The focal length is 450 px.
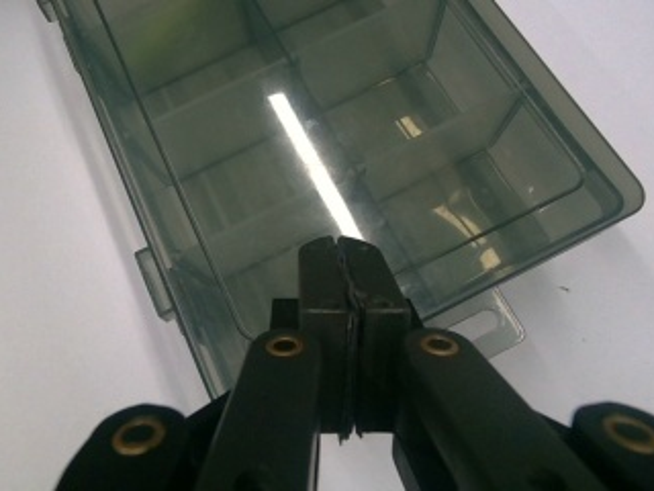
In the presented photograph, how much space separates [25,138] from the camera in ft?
0.64

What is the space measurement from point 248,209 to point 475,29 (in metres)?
0.11

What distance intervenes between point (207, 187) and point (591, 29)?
0.18m

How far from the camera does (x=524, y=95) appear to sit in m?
0.15

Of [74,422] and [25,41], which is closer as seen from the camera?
[74,422]

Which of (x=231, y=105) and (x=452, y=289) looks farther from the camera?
(x=231, y=105)

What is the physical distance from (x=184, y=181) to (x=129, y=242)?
3.4 cm

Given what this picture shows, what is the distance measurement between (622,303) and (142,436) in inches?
6.92

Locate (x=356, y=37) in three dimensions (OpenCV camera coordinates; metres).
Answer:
(0.010, -0.075, 0.160)

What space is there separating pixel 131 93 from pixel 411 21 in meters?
0.12

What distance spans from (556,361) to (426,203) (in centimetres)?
7.4

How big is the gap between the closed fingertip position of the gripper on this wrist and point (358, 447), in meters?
0.08

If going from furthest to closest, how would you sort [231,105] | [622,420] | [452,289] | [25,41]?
[25,41] → [231,105] → [452,289] → [622,420]

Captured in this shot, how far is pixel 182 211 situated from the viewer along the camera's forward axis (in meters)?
0.18

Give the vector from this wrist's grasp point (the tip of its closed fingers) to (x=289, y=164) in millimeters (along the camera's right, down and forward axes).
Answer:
(-17, -41, 74)

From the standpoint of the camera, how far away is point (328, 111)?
0.19m

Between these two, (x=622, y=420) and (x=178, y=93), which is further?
(x=178, y=93)

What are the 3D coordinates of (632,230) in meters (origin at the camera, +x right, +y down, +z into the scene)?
(0.117, -0.006, 0.178)

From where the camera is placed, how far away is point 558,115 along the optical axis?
0.465 feet

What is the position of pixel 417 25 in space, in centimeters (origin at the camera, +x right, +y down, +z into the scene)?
(3.4, -8.3, 16.9)

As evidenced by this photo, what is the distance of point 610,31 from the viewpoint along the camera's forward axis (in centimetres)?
20.1

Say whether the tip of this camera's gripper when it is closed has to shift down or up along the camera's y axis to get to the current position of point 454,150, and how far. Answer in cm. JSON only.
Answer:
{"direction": "up", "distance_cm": 4.2}

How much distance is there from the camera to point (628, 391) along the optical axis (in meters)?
0.16

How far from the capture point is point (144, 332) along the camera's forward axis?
0.17 meters

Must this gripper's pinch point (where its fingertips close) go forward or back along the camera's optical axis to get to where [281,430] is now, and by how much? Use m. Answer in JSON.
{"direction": "back", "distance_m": 0.059}

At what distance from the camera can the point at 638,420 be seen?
60mm

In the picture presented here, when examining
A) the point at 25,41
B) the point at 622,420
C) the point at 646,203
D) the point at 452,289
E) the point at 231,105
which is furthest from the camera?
the point at 25,41
